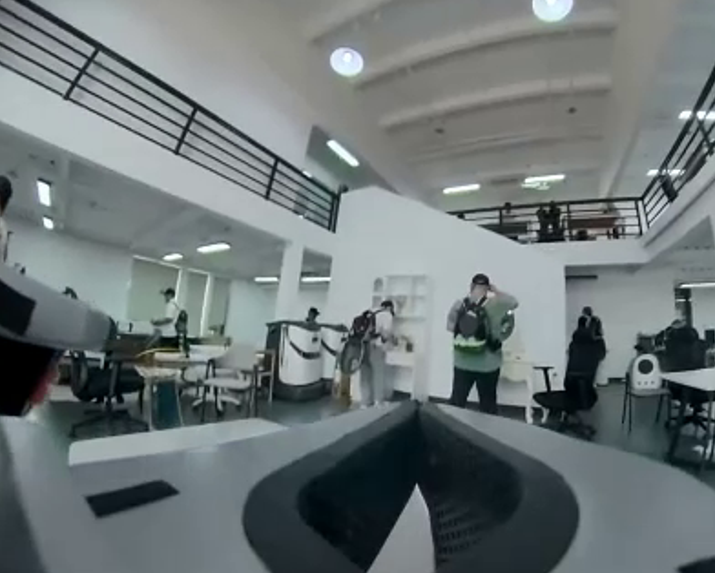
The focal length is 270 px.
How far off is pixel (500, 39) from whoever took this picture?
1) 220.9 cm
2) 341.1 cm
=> 2)
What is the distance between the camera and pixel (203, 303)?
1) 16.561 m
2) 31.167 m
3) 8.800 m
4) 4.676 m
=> 3)
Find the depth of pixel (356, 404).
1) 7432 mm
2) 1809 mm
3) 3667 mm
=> 3)
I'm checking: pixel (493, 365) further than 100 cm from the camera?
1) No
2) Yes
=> 2)
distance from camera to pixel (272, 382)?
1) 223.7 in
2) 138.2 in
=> 2)
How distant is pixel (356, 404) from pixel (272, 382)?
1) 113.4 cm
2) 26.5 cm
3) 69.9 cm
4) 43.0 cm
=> 1)
